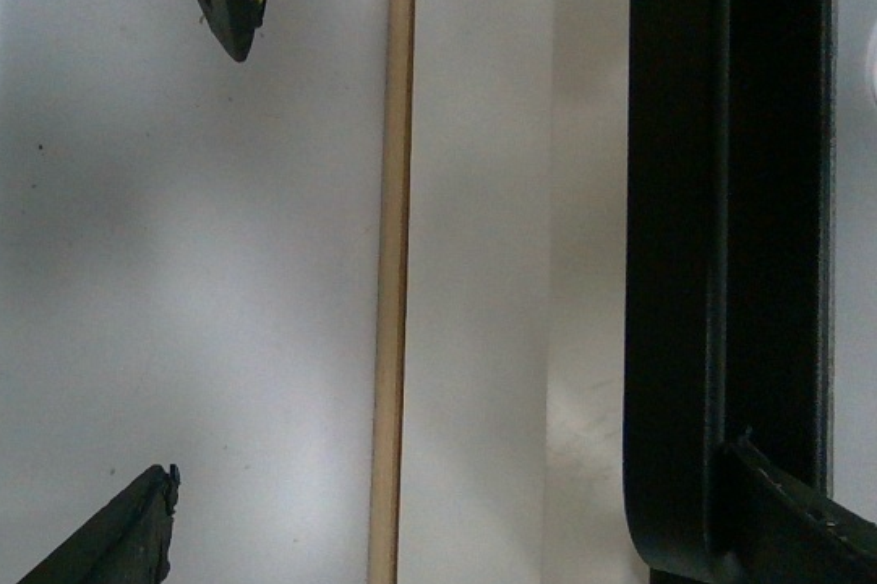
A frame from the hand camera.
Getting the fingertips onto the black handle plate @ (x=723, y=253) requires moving 4.2 centimetres right, 3.4 centimetres up and 0.6 centimetres forward.
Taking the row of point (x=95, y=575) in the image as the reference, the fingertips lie above it.
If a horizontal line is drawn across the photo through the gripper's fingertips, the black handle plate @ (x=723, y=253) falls above it.
